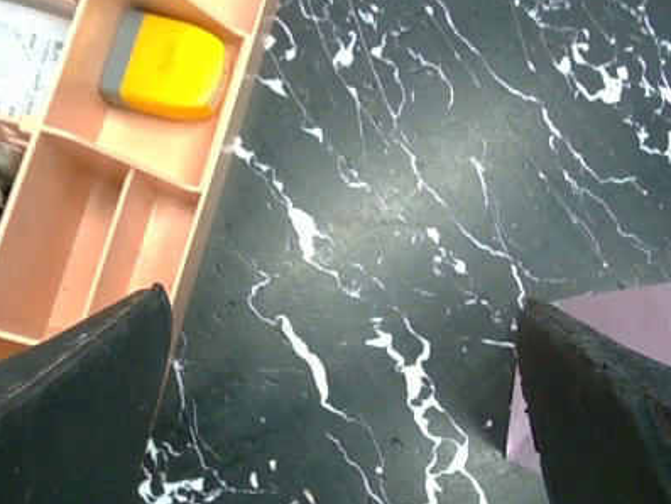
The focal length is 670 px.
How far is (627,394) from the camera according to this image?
0.296ft

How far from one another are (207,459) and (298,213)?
0.431ft

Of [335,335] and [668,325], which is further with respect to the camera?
[335,335]

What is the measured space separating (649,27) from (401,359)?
239 millimetres

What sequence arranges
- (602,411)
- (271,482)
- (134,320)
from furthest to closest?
1. (271,482)
2. (134,320)
3. (602,411)

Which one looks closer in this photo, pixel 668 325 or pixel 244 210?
pixel 668 325

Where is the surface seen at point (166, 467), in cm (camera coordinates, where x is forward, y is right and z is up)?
(33.2, -8.3, -10.6)

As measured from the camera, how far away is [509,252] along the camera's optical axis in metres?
0.354

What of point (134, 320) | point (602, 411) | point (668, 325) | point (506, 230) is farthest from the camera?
point (506, 230)

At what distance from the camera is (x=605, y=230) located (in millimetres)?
358

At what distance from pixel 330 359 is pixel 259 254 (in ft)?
0.214

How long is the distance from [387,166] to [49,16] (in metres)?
0.191

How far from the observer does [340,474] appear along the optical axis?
0.336 m

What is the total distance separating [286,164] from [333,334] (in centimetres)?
9.2

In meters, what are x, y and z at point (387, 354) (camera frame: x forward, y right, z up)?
(0.344, 0.027, -0.053)

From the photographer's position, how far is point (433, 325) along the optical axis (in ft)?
1.139

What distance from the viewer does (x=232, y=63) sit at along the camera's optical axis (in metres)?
0.323

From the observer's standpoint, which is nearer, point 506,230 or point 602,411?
point 602,411

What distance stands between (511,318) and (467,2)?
0.587 ft

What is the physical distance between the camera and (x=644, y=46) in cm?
37.3

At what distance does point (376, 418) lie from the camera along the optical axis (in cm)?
34.0

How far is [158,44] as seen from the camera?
1.000 feet

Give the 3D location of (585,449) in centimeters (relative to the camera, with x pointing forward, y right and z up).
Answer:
(10.6, 4.0, -3.1)
